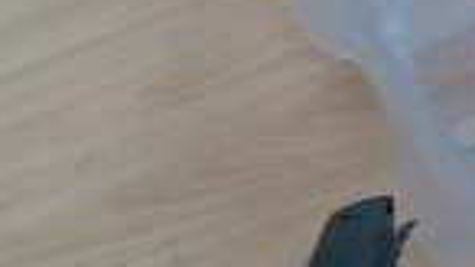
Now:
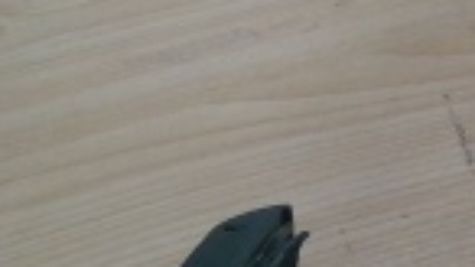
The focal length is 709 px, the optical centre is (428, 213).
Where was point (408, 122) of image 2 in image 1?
out of view
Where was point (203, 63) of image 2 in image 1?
out of view
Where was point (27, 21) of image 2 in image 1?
out of view
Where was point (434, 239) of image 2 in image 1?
out of view
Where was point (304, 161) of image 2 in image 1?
out of view
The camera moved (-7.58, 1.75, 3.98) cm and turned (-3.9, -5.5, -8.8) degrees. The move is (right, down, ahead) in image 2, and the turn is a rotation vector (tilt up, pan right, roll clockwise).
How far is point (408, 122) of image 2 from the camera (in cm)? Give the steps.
In image 1: out of view, so can't triangulate
Depth by eye ~ 22.7 cm
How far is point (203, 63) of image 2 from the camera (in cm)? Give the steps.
In image 1: out of view, so can't triangulate
Depth by eye ~ 24.6 cm
